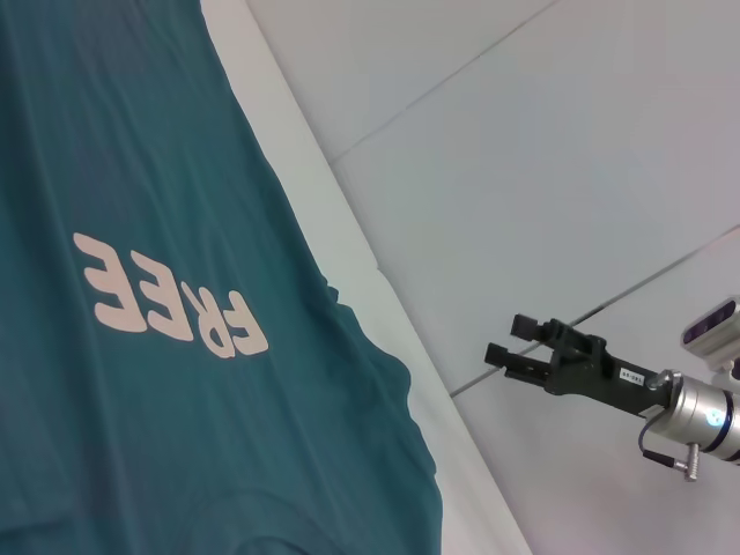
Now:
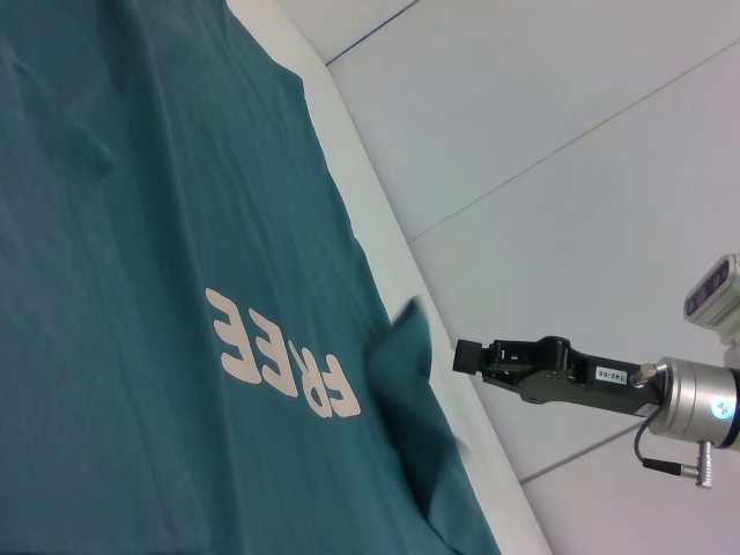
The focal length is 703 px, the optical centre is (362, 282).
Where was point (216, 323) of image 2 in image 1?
[88, 271]
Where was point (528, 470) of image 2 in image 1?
[458, 381]
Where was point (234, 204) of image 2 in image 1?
[111, 136]
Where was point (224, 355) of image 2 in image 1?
[99, 305]
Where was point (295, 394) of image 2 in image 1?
[189, 338]
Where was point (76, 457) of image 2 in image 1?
out of view
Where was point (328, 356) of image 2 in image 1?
[231, 293]
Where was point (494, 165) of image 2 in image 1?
[413, 77]
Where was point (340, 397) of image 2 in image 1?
[245, 334]
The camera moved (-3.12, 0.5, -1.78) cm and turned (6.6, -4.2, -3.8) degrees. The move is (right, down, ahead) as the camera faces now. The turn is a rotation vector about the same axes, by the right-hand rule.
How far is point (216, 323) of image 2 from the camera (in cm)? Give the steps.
Same point in image 1: (88, 271)
Lens distortion: small
Without the rotation = (88, 271) rotated by (-6.6, 4.2, 3.8) degrees = (144, 335)
Parallax in x = 144 − 216 = -72 px
Pixels from centre = 144 − 362 = -218 px
Depth = (focal length × move right − pixels from centre × move ahead) / parallax = (703 × (-3.12) − (-218) × (-1.78)) / (-72) = (-2193.36 − 388.04) / (-72) = -2581.4 / (-72) = 35.9 cm
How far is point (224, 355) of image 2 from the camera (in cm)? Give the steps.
Same point in image 1: (99, 305)
Lens distortion: small
Without the rotation = (99, 305) rotated by (-6.6, 4.2, 3.8) degrees = (151, 370)
Parallax in x = 151 − 224 = -73 px
Pixels from centre = 151 − 362 = -211 px
Depth = (focal length × move right − pixels from centre × move ahead) / parallax = (703 × (-3.12) − (-211) × (-1.78)) / (-73) = (-2193.36 − 375.58) / (-73) = -2568.94 / (-73) = 35.2 cm
